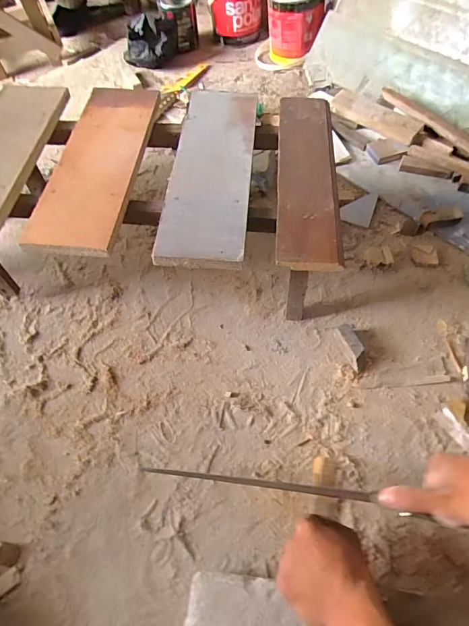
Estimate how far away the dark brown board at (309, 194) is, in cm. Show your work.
Edge pixels: (309, 98), (309, 271)
Physical size: about 24.6 cm
Size in the image = 271 - 98 = 173 px
Focal length: about 390 px
Distance = focal length * physical size / size in the image = 390 * 24.6 / 173 = 55.5 cm
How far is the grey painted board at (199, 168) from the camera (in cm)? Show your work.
Edge pixels: (212, 90), (196, 268)
Physical size: about 25.2 cm
Size in the image = sqrt((212 - 196)^2 + (268 - 90)^2) = 179 px
Distance = focal length * physical size / size in the image = 390 * 25.2 / 179 = 54.9 cm
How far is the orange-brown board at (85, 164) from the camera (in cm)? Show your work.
Edge pixels: (141, 88), (61, 252)
Physical size: about 26.2 cm
Size in the image = sqrt((141 - 61)^2 + (252 - 88)^2) = 182 px
Distance = focal length * physical size / size in the image = 390 * 26.2 / 182 = 56.1 cm
